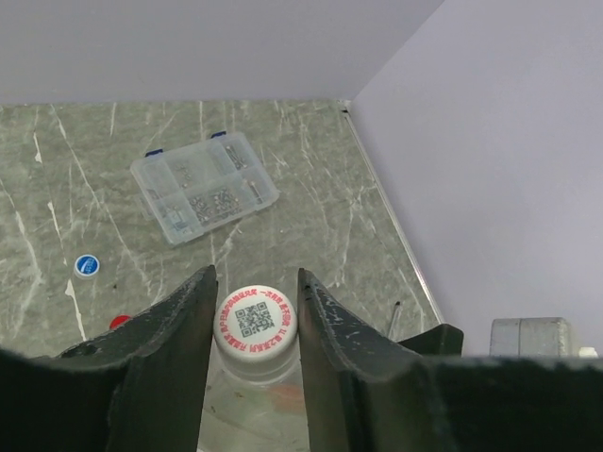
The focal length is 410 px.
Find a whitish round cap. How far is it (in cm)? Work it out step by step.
Location: (254, 316)
Opposite edges: (252, 286), (258, 383)
Apparent size = √((258 − 252)² + (383 − 286)²) = 97 px
Real size ≈ 3.3 cm
Distance = focal length × real size / apparent size = 410 × 3.3 / 97 = 13.9 cm
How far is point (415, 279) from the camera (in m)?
0.80
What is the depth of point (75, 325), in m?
0.51
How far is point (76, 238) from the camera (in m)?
0.55
